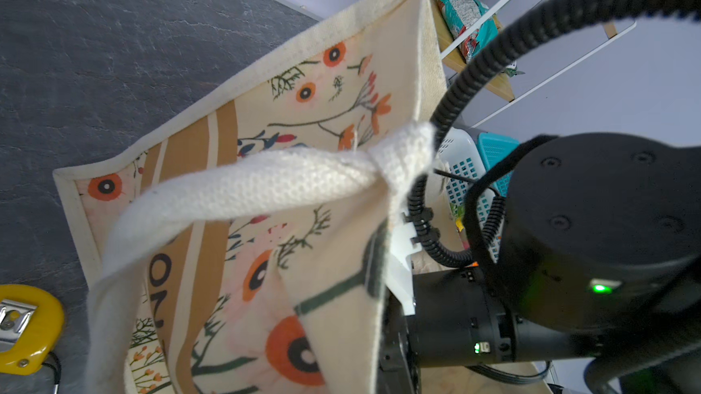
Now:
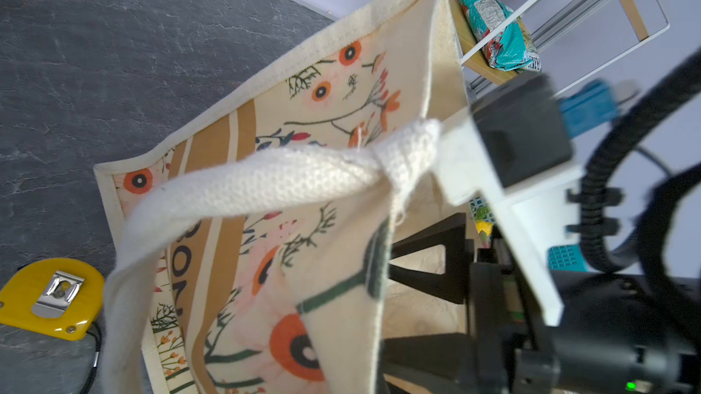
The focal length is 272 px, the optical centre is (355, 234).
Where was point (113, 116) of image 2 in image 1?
[65, 123]
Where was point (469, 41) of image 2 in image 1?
[445, 38]
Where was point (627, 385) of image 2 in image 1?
moved
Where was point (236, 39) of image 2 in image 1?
[203, 37]
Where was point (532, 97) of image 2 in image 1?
moved
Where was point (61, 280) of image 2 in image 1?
[9, 310]
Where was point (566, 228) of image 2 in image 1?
moved
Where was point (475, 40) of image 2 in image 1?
[451, 37]
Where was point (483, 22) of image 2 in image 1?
[459, 19]
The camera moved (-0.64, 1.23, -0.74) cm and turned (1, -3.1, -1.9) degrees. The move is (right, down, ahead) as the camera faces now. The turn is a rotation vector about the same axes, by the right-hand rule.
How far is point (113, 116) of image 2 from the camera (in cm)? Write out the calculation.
Match in image 1: (65, 123)
Lens distortion: small, but non-square pixels can throw off triangulation
Depth: about 28.3 cm
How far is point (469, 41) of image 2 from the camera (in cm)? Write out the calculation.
Match in image 1: (445, 38)
Lens distortion: small, but non-square pixels can throw off triangulation
Depth: about 45.4 cm
